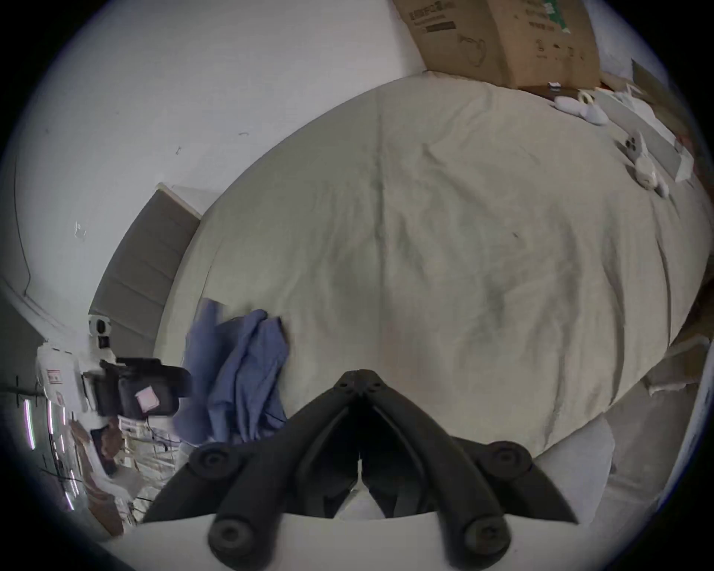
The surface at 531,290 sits 0.135 m from the camera.
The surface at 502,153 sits 0.207 m from the camera.
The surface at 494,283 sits 0.155 m from the camera.
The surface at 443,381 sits 0.143 m from the camera.
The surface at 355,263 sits 0.237 m from the camera.
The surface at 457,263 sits 0.179 m from the camera.
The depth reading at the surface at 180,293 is 0.576 m.
